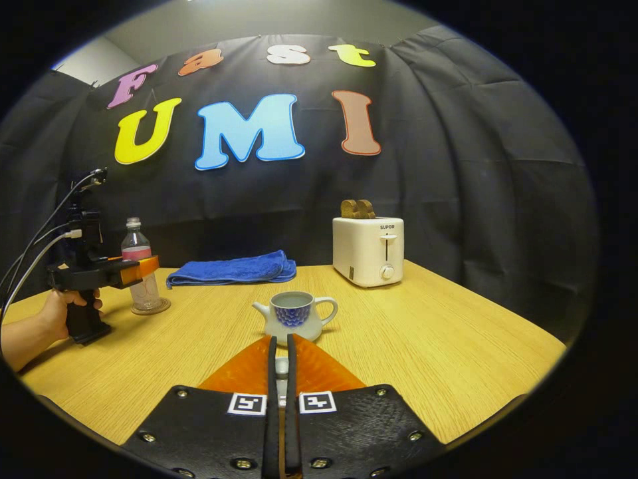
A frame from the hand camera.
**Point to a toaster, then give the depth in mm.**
x=368, y=249, 441 millimetres

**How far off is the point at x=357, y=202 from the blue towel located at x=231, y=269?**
385 millimetres

